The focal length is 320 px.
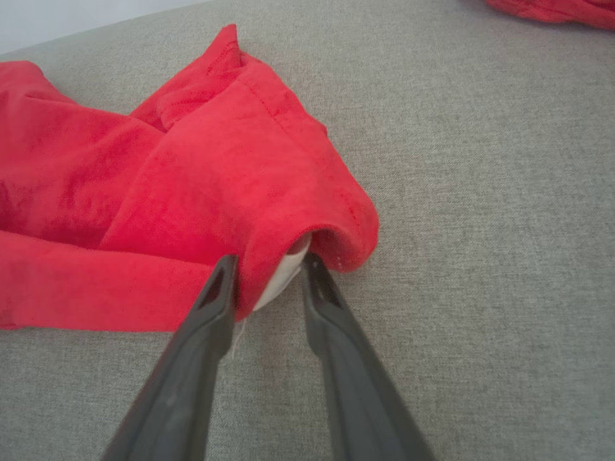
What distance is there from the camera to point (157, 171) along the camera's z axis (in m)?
0.137

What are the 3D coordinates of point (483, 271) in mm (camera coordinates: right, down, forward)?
(74, 18, 138)

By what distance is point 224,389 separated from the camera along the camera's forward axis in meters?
0.129

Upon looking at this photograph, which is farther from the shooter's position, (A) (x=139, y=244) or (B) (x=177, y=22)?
(B) (x=177, y=22)

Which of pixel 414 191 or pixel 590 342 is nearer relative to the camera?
pixel 590 342

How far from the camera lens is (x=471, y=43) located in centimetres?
21.0

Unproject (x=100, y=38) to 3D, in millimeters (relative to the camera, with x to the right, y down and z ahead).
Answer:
(-215, -201, 302)

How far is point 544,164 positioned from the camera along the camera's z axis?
0.527ft

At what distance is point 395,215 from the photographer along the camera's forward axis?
0.156 m

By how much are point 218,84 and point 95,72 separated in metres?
0.160

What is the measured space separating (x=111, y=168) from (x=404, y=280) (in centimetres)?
15.9

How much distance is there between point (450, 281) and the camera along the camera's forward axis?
0.453 feet

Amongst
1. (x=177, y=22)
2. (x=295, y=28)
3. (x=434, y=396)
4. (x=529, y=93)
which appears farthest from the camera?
(x=177, y=22)

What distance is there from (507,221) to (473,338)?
57 mm

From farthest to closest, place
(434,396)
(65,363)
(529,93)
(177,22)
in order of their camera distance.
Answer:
(177,22) > (529,93) > (65,363) > (434,396)

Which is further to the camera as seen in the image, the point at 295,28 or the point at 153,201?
the point at 295,28

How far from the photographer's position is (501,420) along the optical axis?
0.113m

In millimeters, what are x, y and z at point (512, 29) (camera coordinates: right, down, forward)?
(137, -135, 215)

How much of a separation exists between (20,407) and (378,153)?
0.730 ft

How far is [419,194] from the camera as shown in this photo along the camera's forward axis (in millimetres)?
160

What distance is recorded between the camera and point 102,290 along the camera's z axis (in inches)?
5.10

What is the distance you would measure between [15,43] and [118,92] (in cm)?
49.7

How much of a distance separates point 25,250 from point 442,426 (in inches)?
7.57
